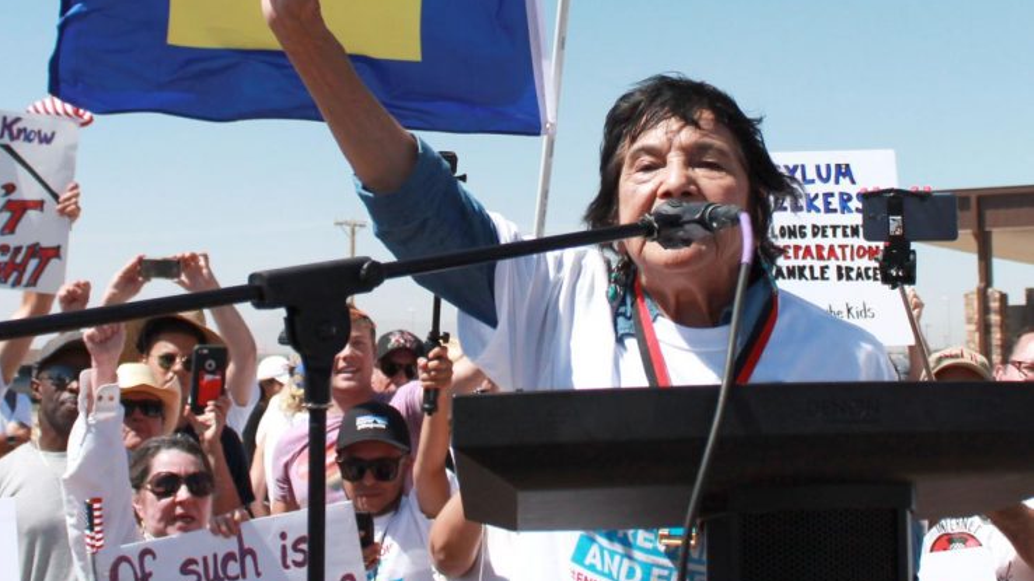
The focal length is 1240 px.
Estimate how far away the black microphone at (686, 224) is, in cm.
171.8
